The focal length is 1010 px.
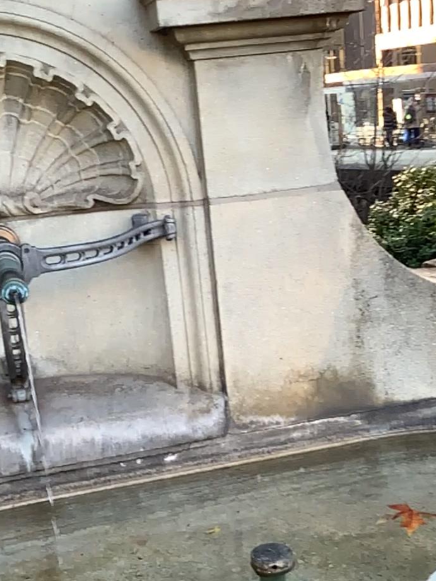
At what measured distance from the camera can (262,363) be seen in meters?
2.33

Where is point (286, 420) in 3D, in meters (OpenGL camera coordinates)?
(0.16, -0.31, -2.37)

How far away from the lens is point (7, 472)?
2.21 meters

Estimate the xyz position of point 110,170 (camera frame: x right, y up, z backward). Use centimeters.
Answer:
(-24, 27, -228)

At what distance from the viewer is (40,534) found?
228 centimetres

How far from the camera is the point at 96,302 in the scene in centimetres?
232

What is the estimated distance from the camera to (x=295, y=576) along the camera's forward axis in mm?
2314

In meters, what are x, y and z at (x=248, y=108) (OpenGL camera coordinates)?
(0.07, 0.40, -2.21)

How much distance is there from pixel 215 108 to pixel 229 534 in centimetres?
98

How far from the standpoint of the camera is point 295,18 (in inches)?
83.8

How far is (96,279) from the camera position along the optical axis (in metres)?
2.31

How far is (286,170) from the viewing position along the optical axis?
7.40 ft

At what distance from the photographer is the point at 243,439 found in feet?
7.71
